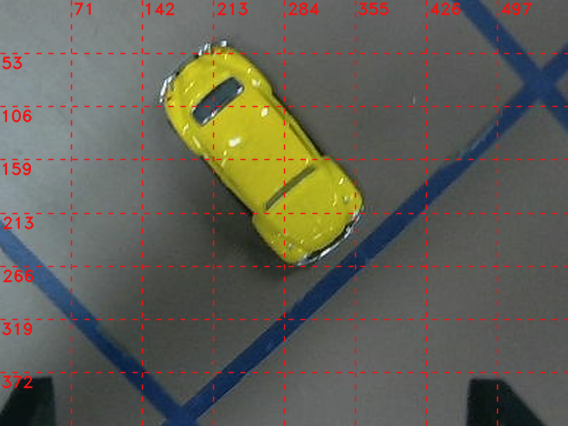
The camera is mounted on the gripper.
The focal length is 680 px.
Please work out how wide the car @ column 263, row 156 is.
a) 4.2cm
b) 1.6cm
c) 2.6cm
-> a)
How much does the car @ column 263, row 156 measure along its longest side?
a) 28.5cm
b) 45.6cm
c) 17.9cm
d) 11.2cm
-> d)
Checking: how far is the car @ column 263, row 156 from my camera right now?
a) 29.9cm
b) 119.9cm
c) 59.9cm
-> a)
